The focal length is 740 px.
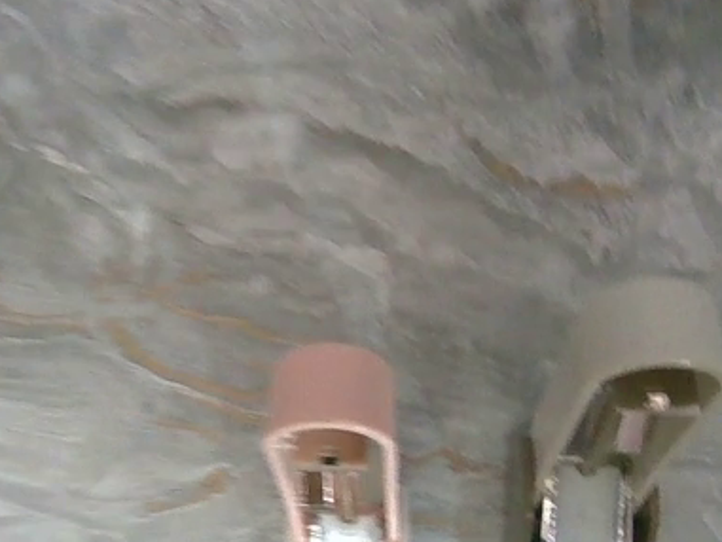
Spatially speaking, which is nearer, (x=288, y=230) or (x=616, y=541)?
(x=616, y=541)

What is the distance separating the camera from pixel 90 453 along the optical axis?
186 millimetres

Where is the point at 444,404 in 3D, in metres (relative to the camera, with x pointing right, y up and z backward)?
(0.020, -0.033, -0.184)

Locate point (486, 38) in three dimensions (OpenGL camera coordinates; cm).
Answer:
(3.1, 5.8, -19.3)

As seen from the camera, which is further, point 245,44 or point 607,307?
point 245,44

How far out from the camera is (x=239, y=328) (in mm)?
188

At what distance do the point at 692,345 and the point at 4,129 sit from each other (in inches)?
6.91

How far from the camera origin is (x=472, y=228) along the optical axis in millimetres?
188

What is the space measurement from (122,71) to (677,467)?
0.564 feet

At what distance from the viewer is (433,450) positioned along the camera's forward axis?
0.600 ft

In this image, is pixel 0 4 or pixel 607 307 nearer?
pixel 607 307

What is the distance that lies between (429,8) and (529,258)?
6.8 cm

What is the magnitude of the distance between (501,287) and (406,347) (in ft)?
0.090

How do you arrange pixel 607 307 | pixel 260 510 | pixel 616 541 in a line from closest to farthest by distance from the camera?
1. pixel 607 307
2. pixel 616 541
3. pixel 260 510

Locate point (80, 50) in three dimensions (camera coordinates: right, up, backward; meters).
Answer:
(-0.076, 0.060, -0.198)

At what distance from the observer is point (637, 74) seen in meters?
0.190

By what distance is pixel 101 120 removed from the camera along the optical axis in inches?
7.70

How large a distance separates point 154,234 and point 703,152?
0.137 meters

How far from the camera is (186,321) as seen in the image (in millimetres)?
189

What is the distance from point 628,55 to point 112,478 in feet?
0.550

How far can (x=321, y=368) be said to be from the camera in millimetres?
122

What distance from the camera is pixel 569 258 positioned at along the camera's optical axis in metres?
0.186

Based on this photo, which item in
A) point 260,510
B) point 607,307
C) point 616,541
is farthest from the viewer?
point 260,510
